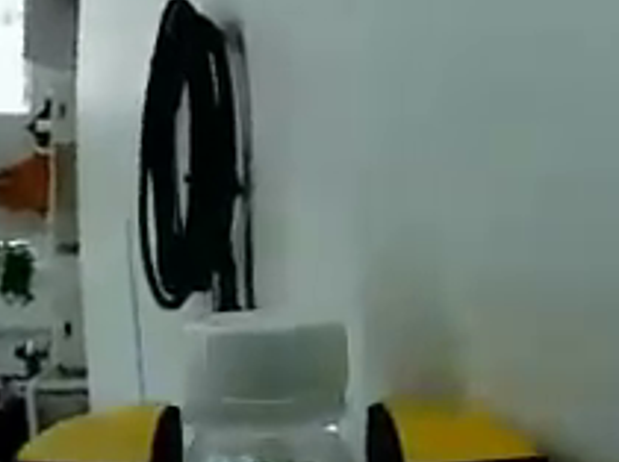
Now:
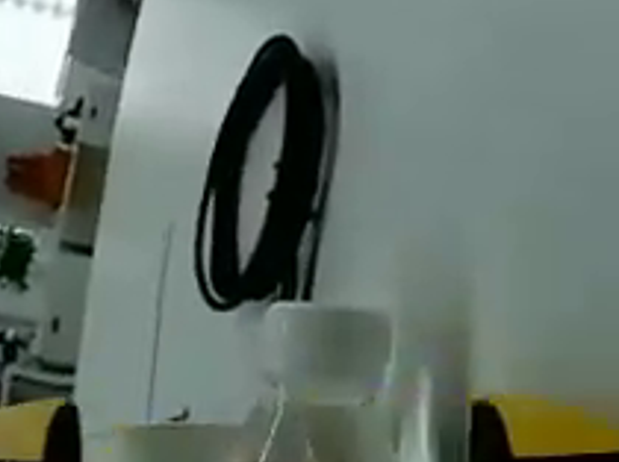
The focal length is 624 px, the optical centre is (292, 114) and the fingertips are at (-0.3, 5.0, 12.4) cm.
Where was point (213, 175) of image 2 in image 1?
[146, 158]
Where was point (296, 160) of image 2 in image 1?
[209, 130]
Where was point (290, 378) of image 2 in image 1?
[204, 404]
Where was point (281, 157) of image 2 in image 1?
[192, 133]
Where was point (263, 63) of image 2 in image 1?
[169, 30]
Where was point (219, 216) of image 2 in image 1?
[159, 201]
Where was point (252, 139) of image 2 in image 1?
[177, 115]
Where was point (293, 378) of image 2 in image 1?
[208, 403]
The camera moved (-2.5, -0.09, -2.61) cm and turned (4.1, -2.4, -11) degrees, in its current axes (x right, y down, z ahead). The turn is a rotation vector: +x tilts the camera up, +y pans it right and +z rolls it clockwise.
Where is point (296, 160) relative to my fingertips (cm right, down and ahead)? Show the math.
Same point in image 1: (209, 130)
Lens distortion: small
Without the rotation = (209, 130) rotated by (-4.1, 2.4, 11) degrees = (229, 161)
Shift in x = 229 - 296 = -67 px
Pixels from centre = 229 - 292 = -63 px
Depth = (focal length * move right - pixels from centre * move ahead) / shift = (624 * (-2.5) - (-63) * (-2.61)) / (-67) = (-1560 - 164.43) / (-67) = -1724.43 / (-67) = 25.7 cm
Right of the camera = (x - centre x) * depth / focal length = (296 - 292) * 25.7 / 624 = 0.2 cm
Down from the camera = (y - centre y) * depth / focal length = (160 - 114) * 25.7 / 624 = 1.9 cm
Offset = (right, down, depth) - fingertips = (0.2, 1.9, 25.7) - (-0.3, 5.0, 12.4) = (0.5, -3.1, 13.3) cm
Between the fingers? no
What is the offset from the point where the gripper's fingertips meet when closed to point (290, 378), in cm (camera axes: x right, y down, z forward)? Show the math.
Same point in image 1: (204, 404)
Lens distortion: too large to triangulate
Estimated depth ~ 14.2 cm
Right of the camera ~ 0.0 cm
Down from the camera ~ 6.4 cm
Offset = (right, down, depth) - fingertips = (0.0, 6.4, 14.2) - (-0.3, 5.0, 12.4) = (0.3, 1.4, 1.8) cm
Between the fingers? no
